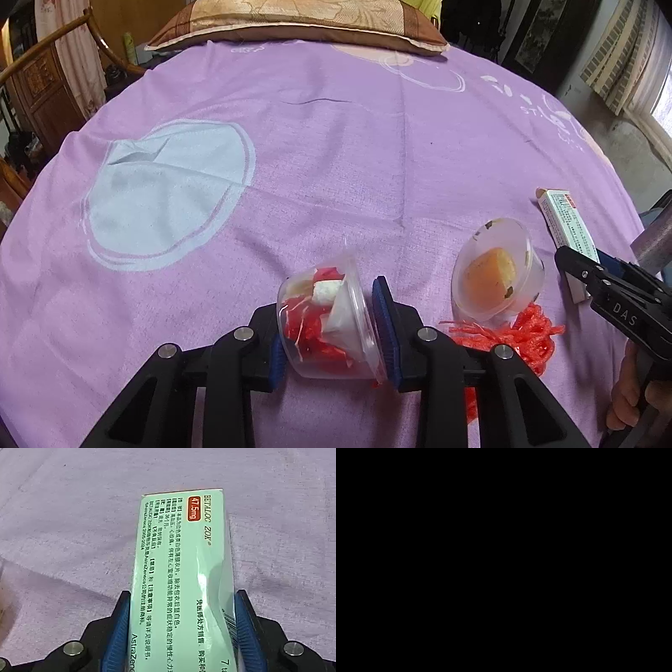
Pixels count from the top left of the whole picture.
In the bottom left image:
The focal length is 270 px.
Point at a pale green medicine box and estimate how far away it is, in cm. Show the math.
Location: (184, 565)
Edges: (130, 597), (231, 597)
Apparent size = 231 - 130 = 101 px
Actual size ≈ 4.2 cm
Distance = focal length × actual size / apparent size = 270 × 4.2 / 101 = 11.2 cm
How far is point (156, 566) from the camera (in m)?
0.114
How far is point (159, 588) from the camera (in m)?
0.108
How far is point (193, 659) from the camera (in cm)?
9.1
